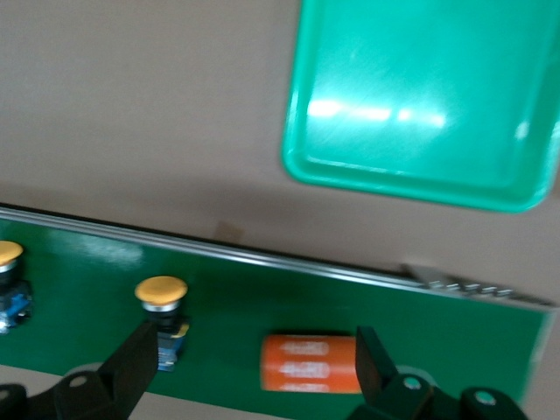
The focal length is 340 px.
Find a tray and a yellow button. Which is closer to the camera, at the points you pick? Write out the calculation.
Tray: at (423, 100), depth: about 32.9 cm
Yellow button: at (160, 290), depth: about 28.9 cm
Depths: 28.9 < 32.9
Closer to the camera: yellow button
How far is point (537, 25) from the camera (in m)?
0.311
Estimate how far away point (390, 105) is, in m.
0.332
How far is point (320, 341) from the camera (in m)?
0.291
